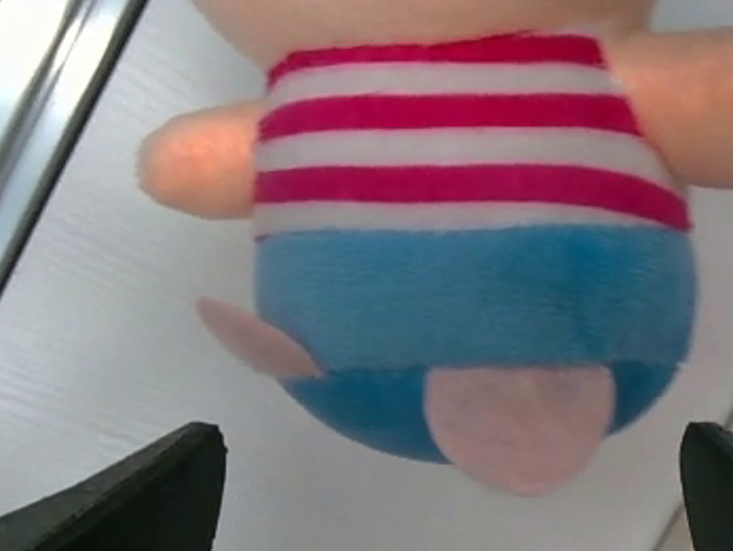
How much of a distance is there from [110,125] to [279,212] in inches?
8.58

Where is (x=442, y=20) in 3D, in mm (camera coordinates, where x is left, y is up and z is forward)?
(-13, 41, 137)

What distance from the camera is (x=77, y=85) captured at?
34.4 centimetres

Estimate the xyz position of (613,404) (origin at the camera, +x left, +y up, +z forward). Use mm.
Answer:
(-43, -22, 138)

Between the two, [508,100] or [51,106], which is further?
[51,106]

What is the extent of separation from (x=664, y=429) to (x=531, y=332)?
0.949 feet

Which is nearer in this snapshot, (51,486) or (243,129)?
(243,129)

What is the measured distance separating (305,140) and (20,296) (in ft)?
0.78

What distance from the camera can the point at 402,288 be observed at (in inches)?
5.47

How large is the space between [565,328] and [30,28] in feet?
0.92

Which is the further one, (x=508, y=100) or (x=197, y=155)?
(x=197, y=155)

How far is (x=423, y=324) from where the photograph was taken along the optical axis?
13.8 cm

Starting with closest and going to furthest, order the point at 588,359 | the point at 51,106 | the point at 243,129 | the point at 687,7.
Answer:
1. the point at 588,359
2. the point at 243,129
3. the point at 51,106
4. the point at 687,7

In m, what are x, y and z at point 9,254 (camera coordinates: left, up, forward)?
(0.139, 0.008, 0.345)

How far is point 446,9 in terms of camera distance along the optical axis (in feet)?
0.45

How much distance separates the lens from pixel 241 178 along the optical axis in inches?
6.67

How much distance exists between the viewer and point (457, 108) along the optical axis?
13.8 centimetres

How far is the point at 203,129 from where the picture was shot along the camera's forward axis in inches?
6.78

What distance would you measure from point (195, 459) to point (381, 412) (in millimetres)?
32

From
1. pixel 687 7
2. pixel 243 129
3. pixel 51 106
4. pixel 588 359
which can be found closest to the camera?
pixel 588 359

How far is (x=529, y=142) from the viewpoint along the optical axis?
0.13 metres

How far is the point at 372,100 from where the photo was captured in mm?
143

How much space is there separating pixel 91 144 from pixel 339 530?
193 mm
